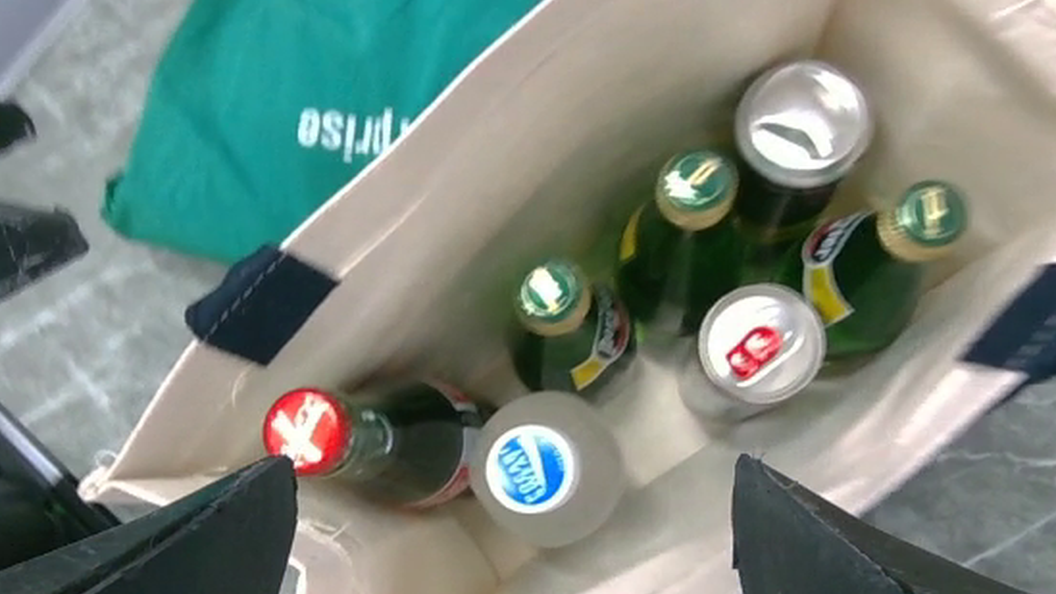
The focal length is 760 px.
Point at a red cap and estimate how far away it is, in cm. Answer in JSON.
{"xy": [304, 421], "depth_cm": 22.8}
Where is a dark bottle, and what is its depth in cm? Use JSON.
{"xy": [399, 443], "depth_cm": 28.4}
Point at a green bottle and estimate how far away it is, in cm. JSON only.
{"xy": [860, 264], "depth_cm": 31.8}
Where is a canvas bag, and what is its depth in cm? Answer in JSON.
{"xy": [985, 37], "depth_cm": 25.7}
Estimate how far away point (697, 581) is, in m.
0.22
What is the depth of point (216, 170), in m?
0.45
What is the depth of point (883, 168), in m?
0.36
